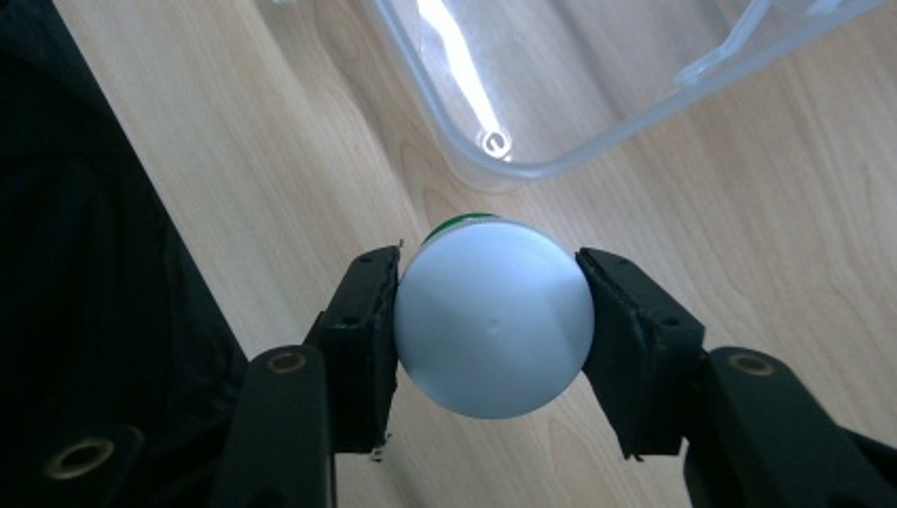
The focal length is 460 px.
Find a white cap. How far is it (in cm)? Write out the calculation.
Pixel: (493, 299)
Edges: (404, 276), (580, 364)
Size in pixels = sqrt((580 - 404)**2 + (364 - 276)**2) = 197 px
Actual size ~ 3.8 cm
Depth = focal length * actual size / size in pixels = 460 * 3.8 / 197 = 8.9 cm
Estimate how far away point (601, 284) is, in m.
0.087
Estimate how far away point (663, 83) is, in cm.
26.0
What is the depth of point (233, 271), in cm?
25.6
